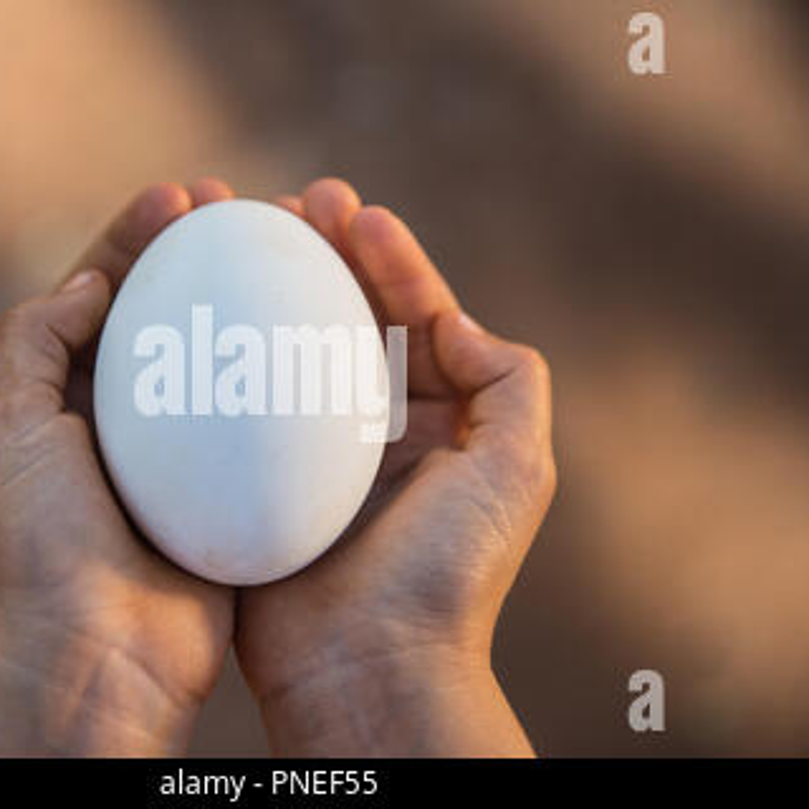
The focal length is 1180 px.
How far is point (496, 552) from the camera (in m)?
0.281
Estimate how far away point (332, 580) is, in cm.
28.6
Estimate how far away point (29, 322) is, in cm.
28.8
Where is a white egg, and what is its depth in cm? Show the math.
Position in the image: (241, 393)
Endpoints: (236, 200), (246, 580)
Span in pixels = sqrt((246 - 236)^2 + (580 - 200)^2) = 380 px
True span: about 8.4 cm
Depth = focal length * true span / span in pixels = 1180 * 8.4 / 380 = 26.1 cm
